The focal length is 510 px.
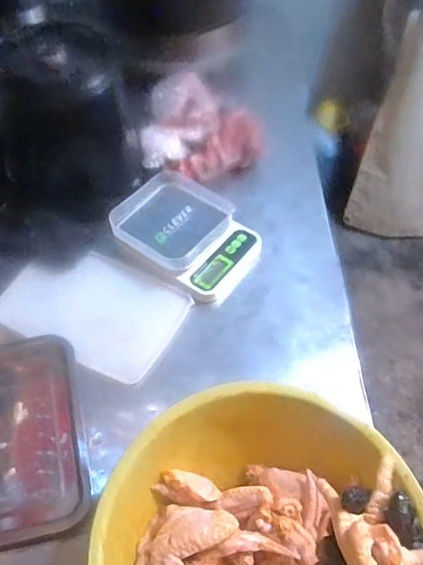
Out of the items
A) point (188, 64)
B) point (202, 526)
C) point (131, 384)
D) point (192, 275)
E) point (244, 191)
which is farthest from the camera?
point (188, 64)

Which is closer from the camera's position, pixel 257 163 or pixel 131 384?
pixel 131 384

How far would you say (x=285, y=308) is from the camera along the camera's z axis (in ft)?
2.420

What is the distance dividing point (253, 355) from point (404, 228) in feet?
4.683

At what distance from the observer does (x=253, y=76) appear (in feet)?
3.679

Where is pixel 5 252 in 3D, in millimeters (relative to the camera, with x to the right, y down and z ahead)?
(-312, -40, 784)

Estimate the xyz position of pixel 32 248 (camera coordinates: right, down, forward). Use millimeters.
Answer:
(-269, -45, 781)

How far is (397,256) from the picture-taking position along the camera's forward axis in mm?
1761

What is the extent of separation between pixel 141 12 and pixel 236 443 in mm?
822

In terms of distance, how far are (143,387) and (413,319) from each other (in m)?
1.295

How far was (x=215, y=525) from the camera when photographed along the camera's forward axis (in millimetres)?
453

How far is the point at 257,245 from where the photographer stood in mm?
796

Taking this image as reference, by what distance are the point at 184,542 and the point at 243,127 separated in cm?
66.7

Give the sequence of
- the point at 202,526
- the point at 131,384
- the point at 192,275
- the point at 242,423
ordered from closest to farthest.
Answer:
the point at 202,526, the point at 242,423, the point at 131,384, the point at 192,275

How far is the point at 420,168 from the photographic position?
1.804 metres

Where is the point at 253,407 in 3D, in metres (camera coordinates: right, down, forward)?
(0.045, 0.134, 0.527)

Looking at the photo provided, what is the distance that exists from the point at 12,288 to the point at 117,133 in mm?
280

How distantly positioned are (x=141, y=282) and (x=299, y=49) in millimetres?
1347

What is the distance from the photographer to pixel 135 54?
104.4 cm

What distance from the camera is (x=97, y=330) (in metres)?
0.698

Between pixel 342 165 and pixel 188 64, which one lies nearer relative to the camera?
pixel 188 64

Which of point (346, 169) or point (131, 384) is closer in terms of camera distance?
point (131, 384)

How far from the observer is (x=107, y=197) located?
0.805 metres
